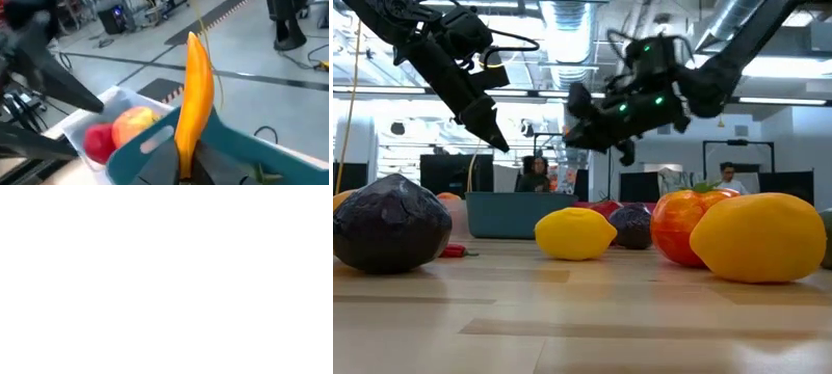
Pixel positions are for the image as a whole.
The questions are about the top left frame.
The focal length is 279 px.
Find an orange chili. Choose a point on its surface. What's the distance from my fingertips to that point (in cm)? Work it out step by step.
Where the fingertips would meet: at (184, 153), depth ≈ 10.9 cm
Orange chili: at (194, 96), depth ≈ 10.3 cm
Ahead = object depth - fingertip depth = 10.3 - 10.9 = -0.6 cm
Right of the fingertips ≈ 0.3 cm
Down from the fingertips ≈ -2.2 cm
Total distance = sqrt(ahead^2 + right^2 + down^2) = sqrt((-0.6)^2 + 0.3^2 + (-2.2)^2) = 2.3 cm
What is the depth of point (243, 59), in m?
2.403
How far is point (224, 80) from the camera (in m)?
2.230
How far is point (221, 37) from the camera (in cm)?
303.6
